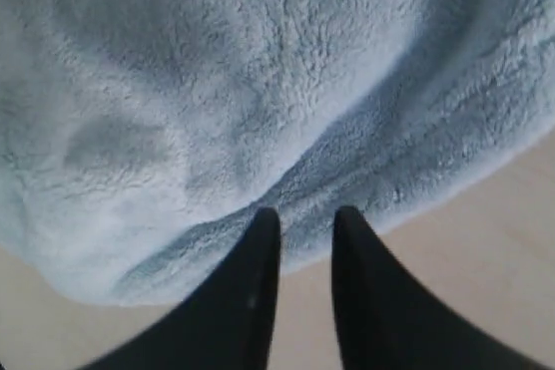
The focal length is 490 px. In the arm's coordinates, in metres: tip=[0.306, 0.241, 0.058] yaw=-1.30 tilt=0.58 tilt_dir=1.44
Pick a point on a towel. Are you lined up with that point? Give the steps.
Towel: pixel (324, 69)
Spot straight below the gripper: (383, 192)
Gap right in the picture ≈ -0.021 m
Gap up in the picture ≈ 0.041 m
Picture right, in the arm's axes = (cos(yaw), sin(yaw)) = (cos(-1.30), sin(-1.30)) = (0.267, -0.964)
Picture up, in the arm's axes = (-sin(yaw), cos(yaw)) = (0.964, 0.267)
Move = gap right × picture right + gap up × picture up = -0.021 × (0.267, -0.964) + 0.041 × (0.964, 0.267) = (0.034, 0.031) m
Goal = tip + move = (0.306, 0.241) + (0.034, 0.031) = (0.340, 0.272) m
Length of the move = √(0.034² + 0.031²) = 0.046 m
Lined up (within 0.02 m)? 0.046 ≥ 0.02, so no
